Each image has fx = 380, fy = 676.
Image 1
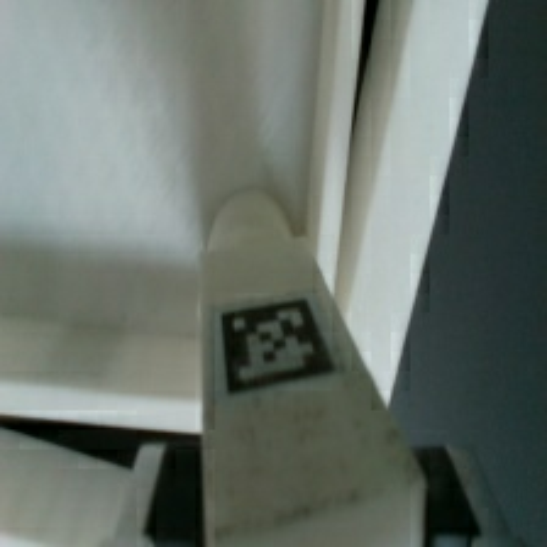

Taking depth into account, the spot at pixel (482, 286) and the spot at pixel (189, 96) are 11.9 cm apart.
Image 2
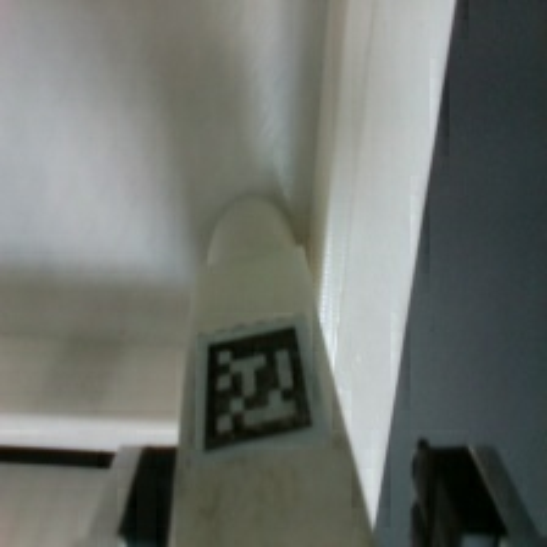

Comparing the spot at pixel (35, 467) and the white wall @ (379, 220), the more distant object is the spot at pixel (35, 467).
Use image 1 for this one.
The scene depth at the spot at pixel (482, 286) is 15.4 cm.
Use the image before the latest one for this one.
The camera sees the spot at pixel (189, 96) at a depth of 12.1 cm.
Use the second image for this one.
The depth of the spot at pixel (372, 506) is 12.9 cm.
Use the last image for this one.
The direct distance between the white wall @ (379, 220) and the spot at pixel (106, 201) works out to 8.3 cm.
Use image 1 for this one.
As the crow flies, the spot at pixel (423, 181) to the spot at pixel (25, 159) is 12.1 cm.
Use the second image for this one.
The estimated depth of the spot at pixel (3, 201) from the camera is 11.9 cm.
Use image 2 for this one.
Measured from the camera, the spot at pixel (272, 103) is 11.7 cm away.
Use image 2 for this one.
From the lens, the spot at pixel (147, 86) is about 11.4 cm away.
